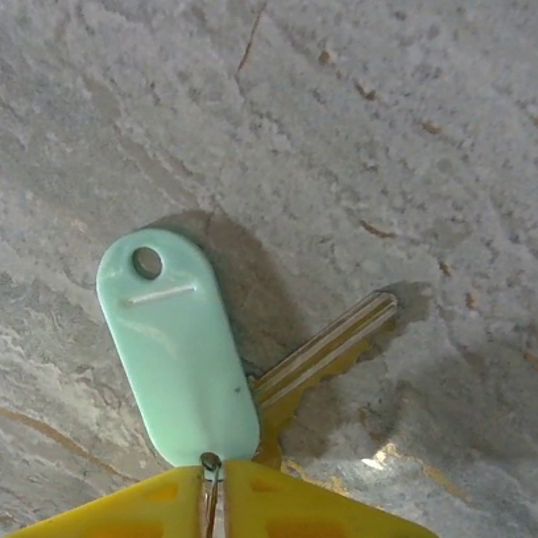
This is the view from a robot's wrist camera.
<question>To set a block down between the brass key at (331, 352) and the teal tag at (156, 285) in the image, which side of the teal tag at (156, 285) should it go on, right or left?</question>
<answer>Right.</answer>
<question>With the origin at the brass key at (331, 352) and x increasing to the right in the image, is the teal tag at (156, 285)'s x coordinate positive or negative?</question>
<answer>Negative.</answer>
